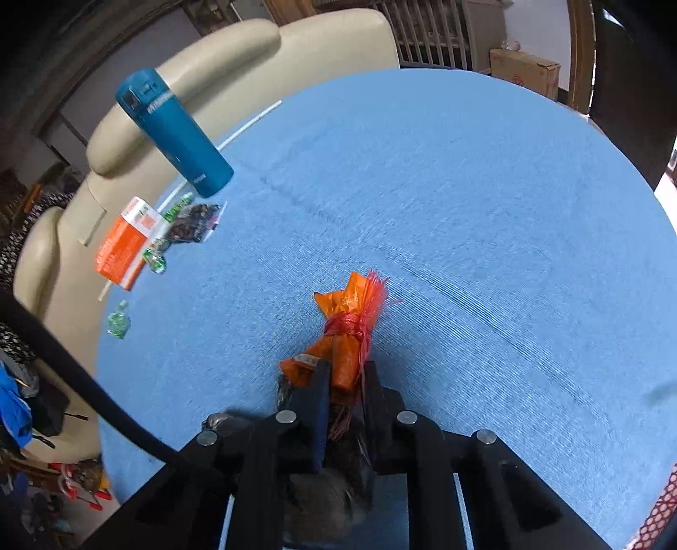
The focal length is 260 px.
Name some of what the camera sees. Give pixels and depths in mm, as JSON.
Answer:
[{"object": "orange box", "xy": [125, 249], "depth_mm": 268}]

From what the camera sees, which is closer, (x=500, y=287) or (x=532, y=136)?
(x=500, y=287)

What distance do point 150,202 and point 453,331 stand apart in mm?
630

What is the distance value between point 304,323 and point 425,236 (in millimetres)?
100

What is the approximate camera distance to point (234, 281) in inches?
8.06

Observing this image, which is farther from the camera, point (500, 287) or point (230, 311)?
point (230, 311)

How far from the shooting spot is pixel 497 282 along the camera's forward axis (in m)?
0.14

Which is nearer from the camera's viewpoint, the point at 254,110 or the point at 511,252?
the point at 511,252

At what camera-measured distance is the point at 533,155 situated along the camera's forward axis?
0.17 metres

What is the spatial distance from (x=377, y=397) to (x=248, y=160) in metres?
0.34

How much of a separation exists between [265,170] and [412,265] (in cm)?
22.0

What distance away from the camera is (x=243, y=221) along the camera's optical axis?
23.8 centimetres

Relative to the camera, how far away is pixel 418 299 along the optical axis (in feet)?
0.49

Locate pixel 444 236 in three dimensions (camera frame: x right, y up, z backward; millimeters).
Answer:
(69, 41, -163)

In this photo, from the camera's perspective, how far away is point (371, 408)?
8.3cm

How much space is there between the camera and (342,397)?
0.11m

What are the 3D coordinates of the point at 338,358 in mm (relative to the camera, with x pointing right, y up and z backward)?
(-2, -28, -117)

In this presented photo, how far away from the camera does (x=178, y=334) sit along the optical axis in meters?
0.20
